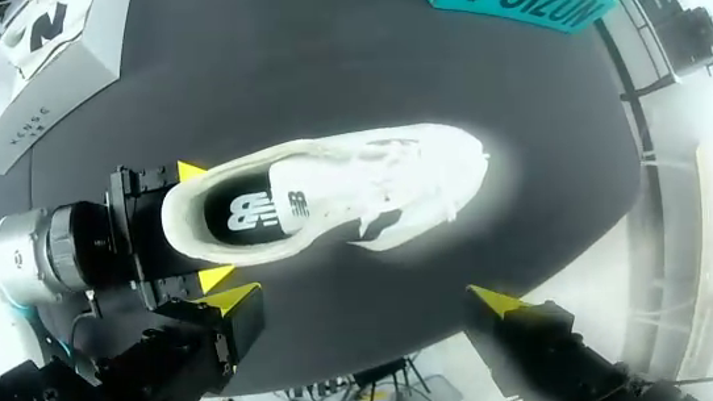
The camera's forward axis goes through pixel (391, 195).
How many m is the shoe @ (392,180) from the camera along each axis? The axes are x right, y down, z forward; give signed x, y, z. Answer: [0.019, -0.007, 0.205]
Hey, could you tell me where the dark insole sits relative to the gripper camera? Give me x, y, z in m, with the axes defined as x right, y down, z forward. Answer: [-0.109, 0.019, 0.220]
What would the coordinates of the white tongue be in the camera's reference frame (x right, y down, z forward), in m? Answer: [-0.039, -0.003, 0.190]
